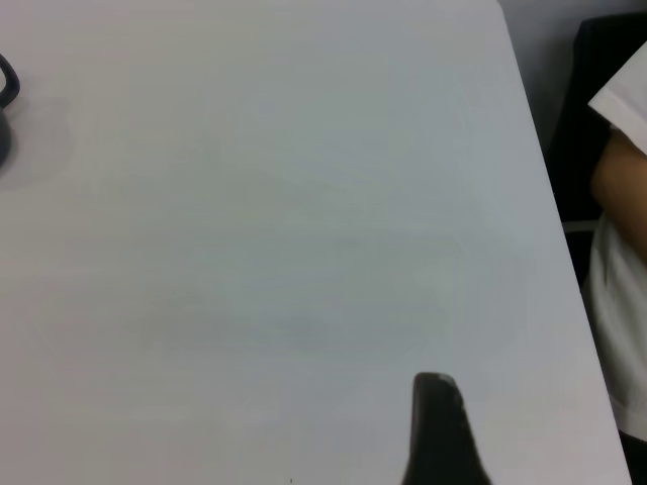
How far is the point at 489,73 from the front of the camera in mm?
659

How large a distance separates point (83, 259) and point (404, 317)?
27.1 cm

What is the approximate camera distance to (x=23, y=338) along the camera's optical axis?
477 millimetres

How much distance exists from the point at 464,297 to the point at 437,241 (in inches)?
2.24

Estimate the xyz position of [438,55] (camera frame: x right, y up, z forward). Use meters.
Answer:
(0.130, 0.209, 0.669)

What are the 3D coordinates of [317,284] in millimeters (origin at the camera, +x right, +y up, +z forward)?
(0, -31, 517)

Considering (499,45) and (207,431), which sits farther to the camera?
(499,45)

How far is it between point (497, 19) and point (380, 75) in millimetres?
168

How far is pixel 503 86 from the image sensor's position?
65.0 centimetres

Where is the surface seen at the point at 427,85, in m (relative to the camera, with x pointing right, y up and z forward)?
(0.114, 0.170, 0.644)

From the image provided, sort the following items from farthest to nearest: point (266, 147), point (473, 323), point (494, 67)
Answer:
point (494, 67) > point (266, 147) > point (473, 323)

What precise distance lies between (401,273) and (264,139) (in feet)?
0.618

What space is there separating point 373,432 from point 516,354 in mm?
134

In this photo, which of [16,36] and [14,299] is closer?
[14,299]

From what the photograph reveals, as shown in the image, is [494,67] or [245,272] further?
[494,67]

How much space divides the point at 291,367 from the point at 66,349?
173 mm

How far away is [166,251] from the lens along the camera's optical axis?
52.4 centimetres

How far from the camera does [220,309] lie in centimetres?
49.9

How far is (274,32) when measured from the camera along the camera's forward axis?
2.199 ft

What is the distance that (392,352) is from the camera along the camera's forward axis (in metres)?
0.490

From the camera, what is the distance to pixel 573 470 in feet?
1.480

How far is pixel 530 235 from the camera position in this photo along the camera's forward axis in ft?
1.822

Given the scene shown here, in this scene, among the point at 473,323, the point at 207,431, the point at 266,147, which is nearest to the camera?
the point at 207,431
